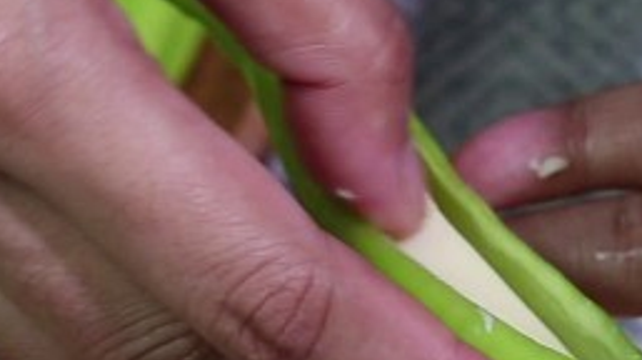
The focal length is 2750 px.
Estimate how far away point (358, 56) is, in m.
0.33
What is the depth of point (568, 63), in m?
0.49
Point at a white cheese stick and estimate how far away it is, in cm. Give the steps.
Position in the image: (473, 276)
Edges: (418, 228), (565, 353)
Size in pixels = sqrt((565 - 418)^2 + (353 - 228)^2) = 193 px
True size: about 2.5 cm
Distance from the camera = focal length * true size / size in pixels = 2750 * 2.5 / 193 = 35.6 cm
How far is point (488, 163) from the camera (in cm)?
42.6
